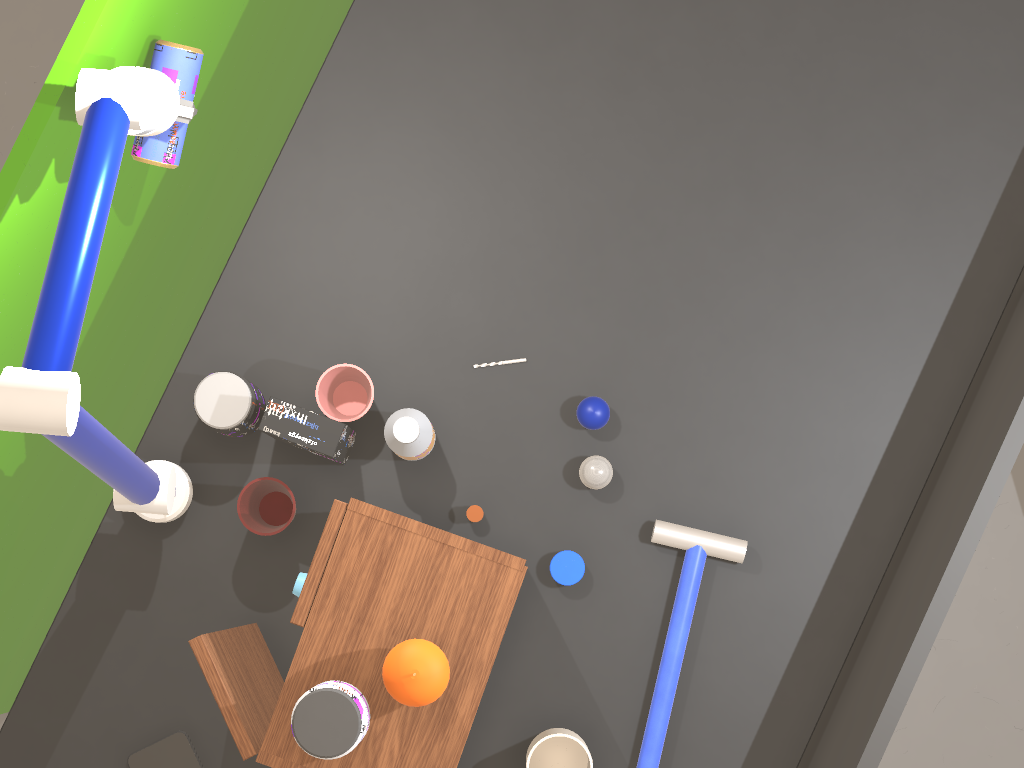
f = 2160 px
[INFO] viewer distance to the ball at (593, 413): 2.53 m
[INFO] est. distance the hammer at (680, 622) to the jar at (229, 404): 0.58 m
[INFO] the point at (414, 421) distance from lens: 2.42 m
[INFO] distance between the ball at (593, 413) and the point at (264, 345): 0.40 m
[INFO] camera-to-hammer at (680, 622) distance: 2.52 m
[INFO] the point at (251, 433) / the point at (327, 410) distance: 0.11 m
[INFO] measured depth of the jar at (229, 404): 2.44 m
